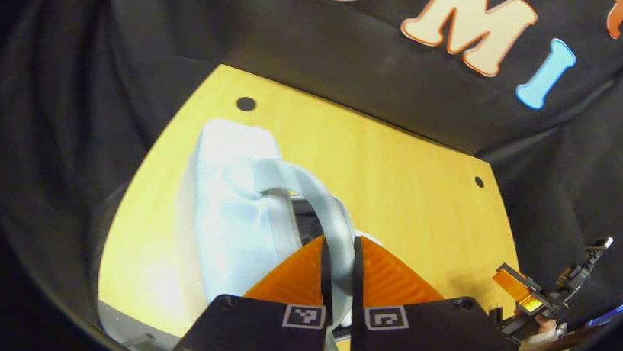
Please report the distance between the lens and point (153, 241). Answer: around 0.369 meters
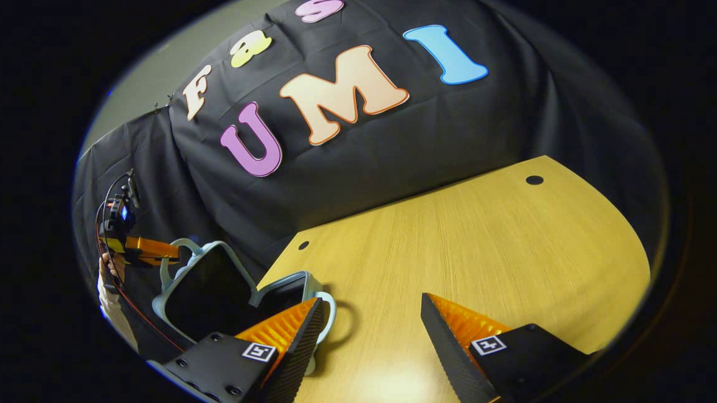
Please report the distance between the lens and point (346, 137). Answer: around 0.625 meters
